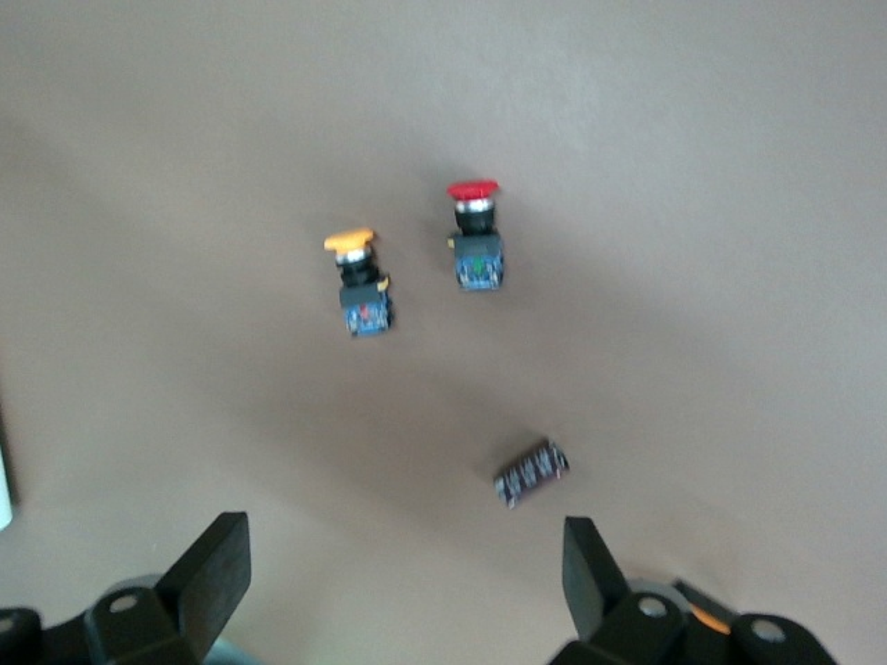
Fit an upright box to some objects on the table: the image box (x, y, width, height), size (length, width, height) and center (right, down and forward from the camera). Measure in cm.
black rectangular component: [493, 439, 77, 69], [6.4, 2.5, 3.0], [7.4, 11.9, 46.0] cm

